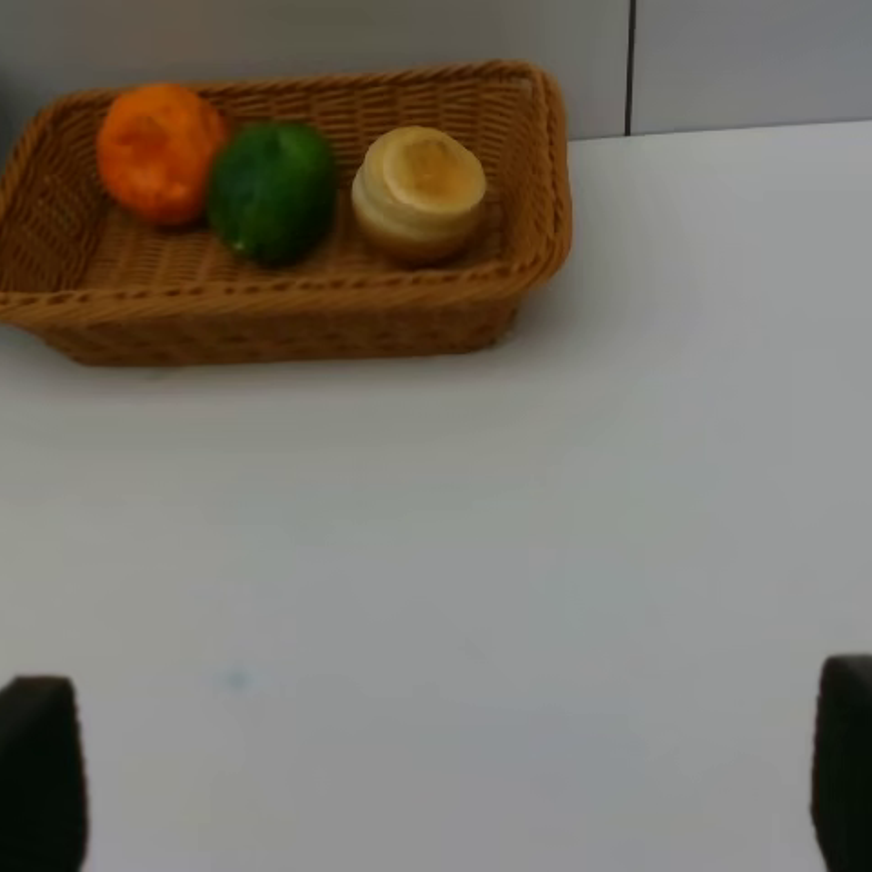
Measured sideways from the fingers, the position of the tan basket at 269,327 is 0.070 metres left.
The approach depth from the fingertips to the tan basket at 269,327 is about 0.404 metres.
